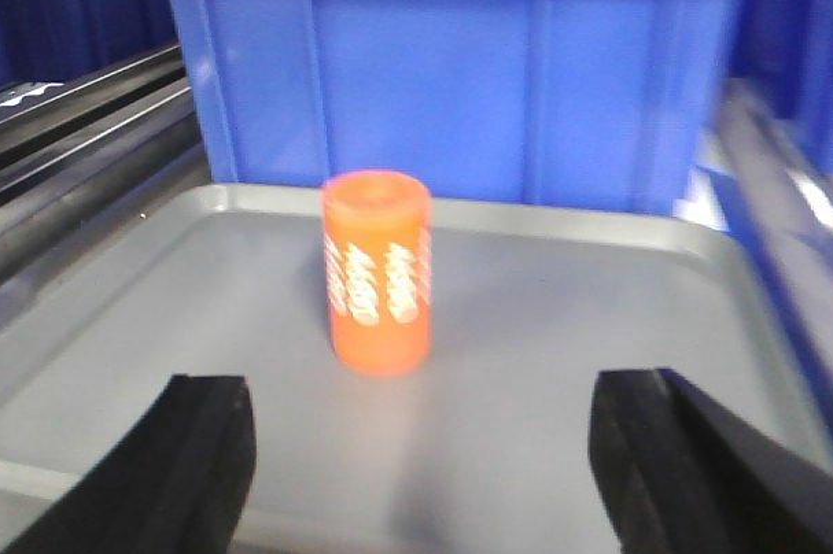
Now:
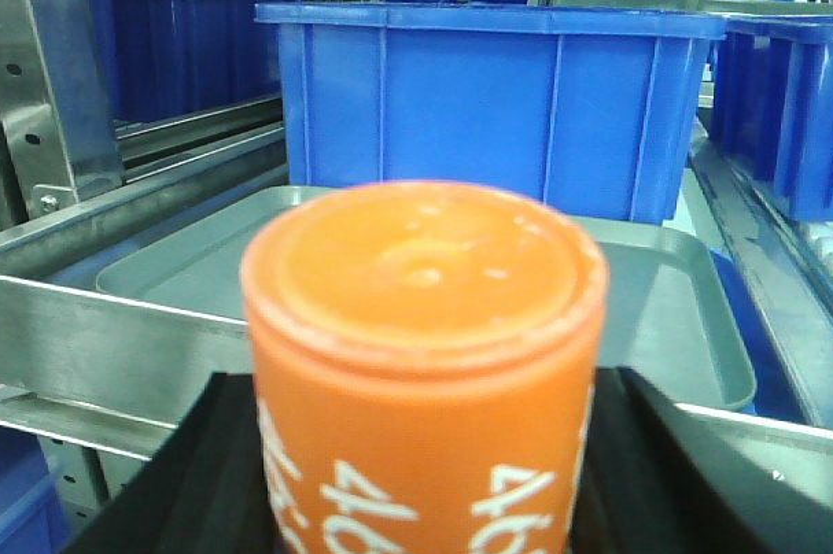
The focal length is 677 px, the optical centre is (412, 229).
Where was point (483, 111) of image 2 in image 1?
[448, 83]
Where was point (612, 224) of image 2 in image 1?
[617, 218]
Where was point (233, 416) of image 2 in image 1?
on the gripper
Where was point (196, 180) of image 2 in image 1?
[92, 185]
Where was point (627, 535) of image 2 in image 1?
on the gripper
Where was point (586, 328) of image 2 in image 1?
moved
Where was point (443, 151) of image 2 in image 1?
[401, 134]
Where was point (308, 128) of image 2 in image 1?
[225, 112]
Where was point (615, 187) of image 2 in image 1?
[620, 170]
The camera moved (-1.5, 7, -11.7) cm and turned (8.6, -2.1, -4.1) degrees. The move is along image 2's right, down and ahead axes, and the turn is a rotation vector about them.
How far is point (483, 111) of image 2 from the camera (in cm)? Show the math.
Match in image 1: (448, 83)
Lens distortion: small
Without the rotation = (448, 83) rotated by (-8.6, 2.1, 4.1) degrees = (479, 190)
Shift in y = 190 - 111 = 79 px
Pixels from centre = 190 - 229 = -39 px
Depth = (focal length * move down - pixels from centre * move ahead) / shift = (677 * 7 - (-39) * (-11.7)) / 79 = (4739 - 456.3) / 79 = 4282.7 / 79 = 54.2 cm
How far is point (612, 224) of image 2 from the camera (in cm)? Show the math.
Match in image 1: (617, 218)
Lens distortion: small
Without the rotation = (617, 218) rotated by (-8.6, 2.1, 4.1) degrees = (643, 337)
Shift in y = 337 - 224 = 113 px
Pixels from centre = 337 - 229 = 108 px
Depth = (focal length * move down - pixels from centre * move ahead) / shift = (677 * 7 - 108 * (-11.7)) / 113 = (4739 - (-1263.6)) / 113 = 6002.6 / 113 = 53.1 cm
